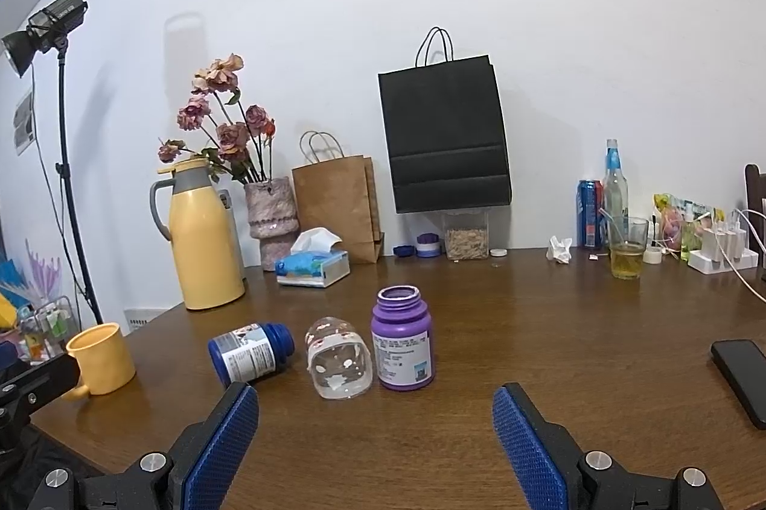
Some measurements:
Is the purple bottle at (401,338) narrow enough to grasp if the fingers open to 4 in? Return a boolean.
true
Is the blue bottle at (250,351) less wide than 1 in? Return a boolean.
false
Looking through the camera, how would the blue bottle at (250,351) have to move, left/right, up/down and forward/back, to end up at the purple bottle at (401,338)?
right: 6.6 in, up: 1.0 in and back: 1.8 in
